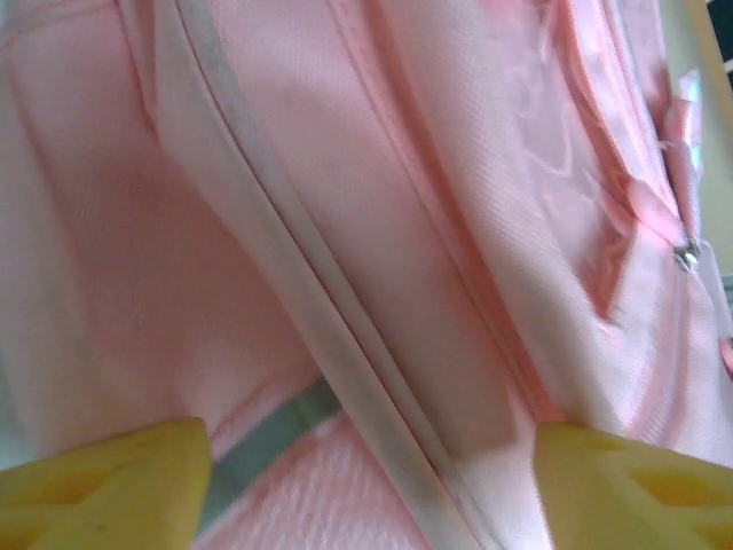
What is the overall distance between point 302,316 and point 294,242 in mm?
14

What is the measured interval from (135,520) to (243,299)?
0.044 meters

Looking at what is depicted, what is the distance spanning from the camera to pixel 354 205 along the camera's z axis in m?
0.095

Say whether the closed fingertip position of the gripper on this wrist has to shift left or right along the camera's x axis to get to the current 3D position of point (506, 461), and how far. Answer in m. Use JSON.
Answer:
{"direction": "right", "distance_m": 0.029}

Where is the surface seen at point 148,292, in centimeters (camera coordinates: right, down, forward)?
(-4.4, 0.3, 9.1)

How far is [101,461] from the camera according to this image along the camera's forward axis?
7.2 centimetres

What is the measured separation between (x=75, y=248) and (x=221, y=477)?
0.053 meters

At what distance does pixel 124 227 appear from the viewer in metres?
0.092

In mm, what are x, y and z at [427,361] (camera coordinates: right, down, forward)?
(13, 18, 95)

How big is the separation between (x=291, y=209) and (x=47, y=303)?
0.049 meters

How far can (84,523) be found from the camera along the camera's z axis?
0.185 feet

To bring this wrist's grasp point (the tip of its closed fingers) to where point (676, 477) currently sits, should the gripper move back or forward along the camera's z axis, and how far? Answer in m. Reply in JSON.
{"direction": "back", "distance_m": 0.023}

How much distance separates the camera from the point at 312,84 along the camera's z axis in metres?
0.095

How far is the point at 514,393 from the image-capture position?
0.322 ft

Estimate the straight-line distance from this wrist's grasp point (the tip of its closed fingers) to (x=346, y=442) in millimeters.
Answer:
5

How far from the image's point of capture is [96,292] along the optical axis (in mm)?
88

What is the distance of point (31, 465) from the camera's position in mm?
70

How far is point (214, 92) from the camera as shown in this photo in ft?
0.272

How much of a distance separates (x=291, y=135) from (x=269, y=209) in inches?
0.69

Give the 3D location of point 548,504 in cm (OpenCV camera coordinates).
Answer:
(3.6, 4.4, 8.8)

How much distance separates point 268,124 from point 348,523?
0.082 meters

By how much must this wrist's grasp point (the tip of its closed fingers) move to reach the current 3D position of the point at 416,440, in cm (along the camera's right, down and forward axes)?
(0.9, -0.1, -0.1)
